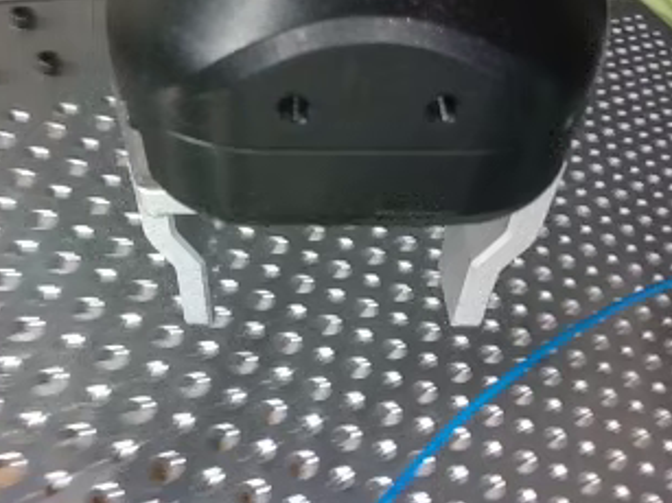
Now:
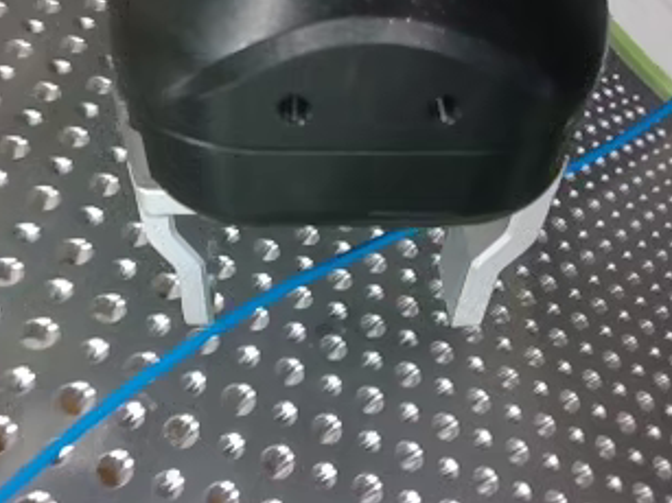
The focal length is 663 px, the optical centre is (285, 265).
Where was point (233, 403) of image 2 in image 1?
[488, 417]
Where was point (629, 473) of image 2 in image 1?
out of view
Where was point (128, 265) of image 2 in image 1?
[400, 315]
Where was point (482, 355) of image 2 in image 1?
[663, 381]
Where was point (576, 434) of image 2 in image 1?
out of view
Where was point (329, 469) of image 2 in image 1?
[562, 467]
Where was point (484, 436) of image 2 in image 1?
[671, 446]
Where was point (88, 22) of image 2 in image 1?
hidden
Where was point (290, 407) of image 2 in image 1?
[527, 421]
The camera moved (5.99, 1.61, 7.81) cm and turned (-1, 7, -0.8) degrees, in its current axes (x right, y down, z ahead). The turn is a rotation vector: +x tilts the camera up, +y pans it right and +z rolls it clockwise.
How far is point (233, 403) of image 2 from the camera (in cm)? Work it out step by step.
Same point in image 1: (488, 417)
Lens distortion: small
With the camera's turn undone = (488, 417) rotated by (1, -7, 0.8) degrees = (400, 403)
Shift in x = 400 − 233 = 167 px
Pixels from centre = 400 − 285 = 115 px
Depth = (focal length × move right − pixels from centre × move ahead) / shift = (663 × 5.99 − 115 × 7.81) / 167 = (3971.37 − 898.15) / 167 = 3073.22 / 167 = 18.4 cm
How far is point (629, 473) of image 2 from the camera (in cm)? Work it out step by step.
Same point in image 1: out of view, so can't triangulate
Depth ≈ 24.2 cm
